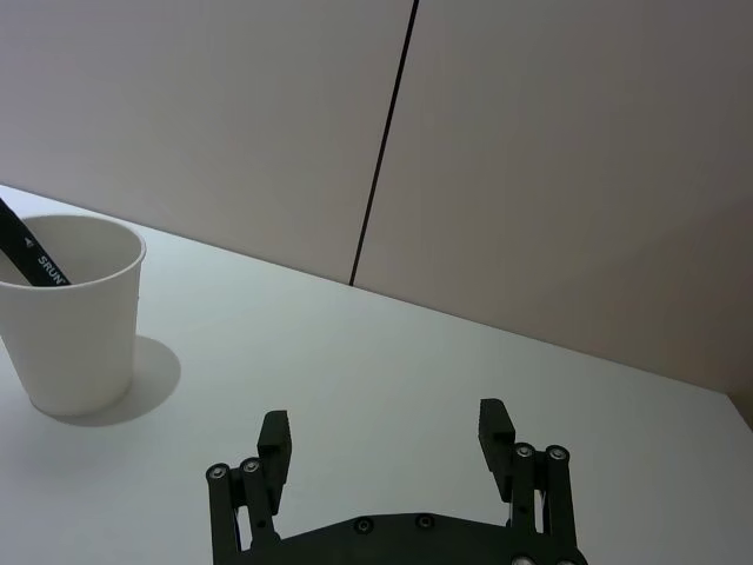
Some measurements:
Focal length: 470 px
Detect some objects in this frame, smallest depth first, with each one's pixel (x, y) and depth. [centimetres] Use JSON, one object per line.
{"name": "white paper cup", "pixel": [70, 349], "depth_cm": 26.6}
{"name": "black marker pen", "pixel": [18, 243], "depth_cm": 27.3}

